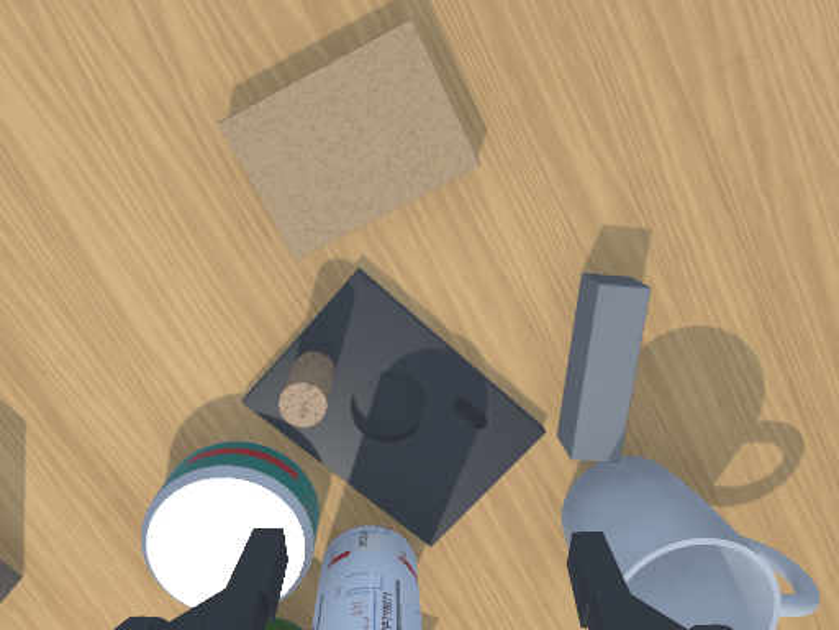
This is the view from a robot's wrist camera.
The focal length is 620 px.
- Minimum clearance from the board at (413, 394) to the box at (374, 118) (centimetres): 1.8
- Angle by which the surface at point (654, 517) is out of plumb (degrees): 1
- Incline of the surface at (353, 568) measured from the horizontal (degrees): 90
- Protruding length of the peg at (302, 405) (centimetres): 4.4
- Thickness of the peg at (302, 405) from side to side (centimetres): 2.1
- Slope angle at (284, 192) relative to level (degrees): 0
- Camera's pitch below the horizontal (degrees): 75
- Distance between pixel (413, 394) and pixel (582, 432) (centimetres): 8.8
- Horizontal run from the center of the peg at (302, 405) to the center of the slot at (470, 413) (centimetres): 8.4
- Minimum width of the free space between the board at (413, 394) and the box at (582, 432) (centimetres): 0.8
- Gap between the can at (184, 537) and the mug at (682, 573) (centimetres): 13.2
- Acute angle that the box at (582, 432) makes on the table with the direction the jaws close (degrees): 85
